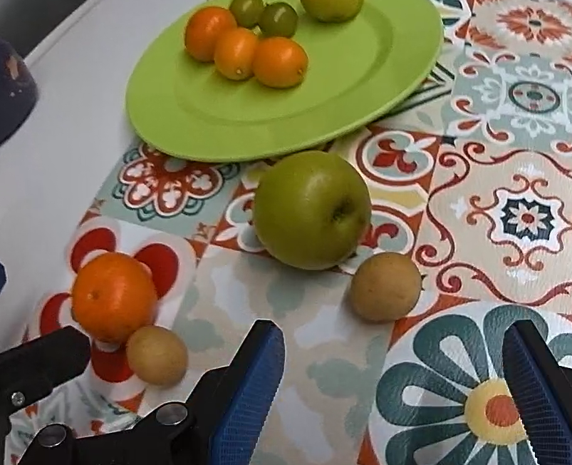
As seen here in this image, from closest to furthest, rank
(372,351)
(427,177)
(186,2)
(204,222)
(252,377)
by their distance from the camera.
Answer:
1. (252,377)
2. (372,351)
3. (427,177)
4. (204,222)
5. (186,2)

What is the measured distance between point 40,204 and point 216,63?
15.7cm

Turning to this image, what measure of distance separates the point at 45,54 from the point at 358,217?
1.505 feet

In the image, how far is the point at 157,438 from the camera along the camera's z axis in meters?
0.076

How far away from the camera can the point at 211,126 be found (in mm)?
248

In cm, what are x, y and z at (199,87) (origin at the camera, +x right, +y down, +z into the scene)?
(-6.3, -9.7, 28.9)

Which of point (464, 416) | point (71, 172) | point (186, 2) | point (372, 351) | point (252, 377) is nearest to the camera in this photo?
point (252, 377)

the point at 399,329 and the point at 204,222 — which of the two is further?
the point at 204,222

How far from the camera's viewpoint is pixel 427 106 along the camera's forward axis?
0.767 feet

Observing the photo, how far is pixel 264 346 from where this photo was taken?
0.112 metres

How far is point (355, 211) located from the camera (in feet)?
0.564

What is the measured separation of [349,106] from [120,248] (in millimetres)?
148

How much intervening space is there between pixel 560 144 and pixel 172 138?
215mm

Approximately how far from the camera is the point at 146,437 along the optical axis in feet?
0.251

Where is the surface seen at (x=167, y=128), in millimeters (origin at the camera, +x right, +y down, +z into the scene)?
(-73, -60, 252)

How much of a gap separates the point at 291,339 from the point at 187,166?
125 mm

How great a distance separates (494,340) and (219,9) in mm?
268

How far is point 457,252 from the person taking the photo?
0.182m

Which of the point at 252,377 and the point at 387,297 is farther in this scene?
the point at 387,297

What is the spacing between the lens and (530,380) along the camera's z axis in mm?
88

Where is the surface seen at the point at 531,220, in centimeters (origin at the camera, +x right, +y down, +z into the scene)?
(11.2, -0.5, 18.0)

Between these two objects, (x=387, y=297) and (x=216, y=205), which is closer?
(x=387, y=297)

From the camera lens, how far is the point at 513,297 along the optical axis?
0.538 ft
